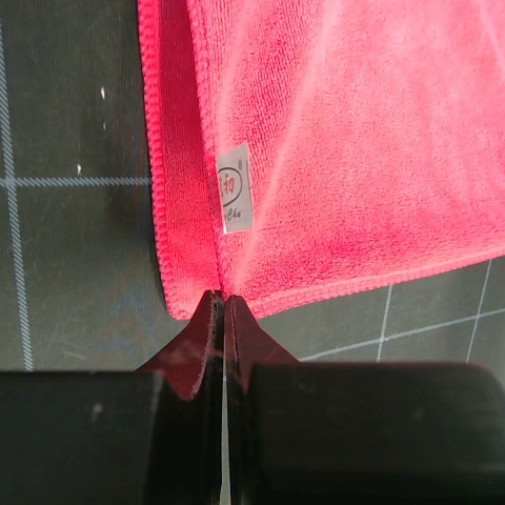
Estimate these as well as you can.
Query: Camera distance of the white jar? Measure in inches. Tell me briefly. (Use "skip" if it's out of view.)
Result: skip
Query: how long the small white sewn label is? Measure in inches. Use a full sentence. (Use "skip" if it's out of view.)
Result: Based on the photo, the length of the small white sewn label is estimated at 1.4 inches.
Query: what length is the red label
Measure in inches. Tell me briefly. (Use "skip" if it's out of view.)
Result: skip
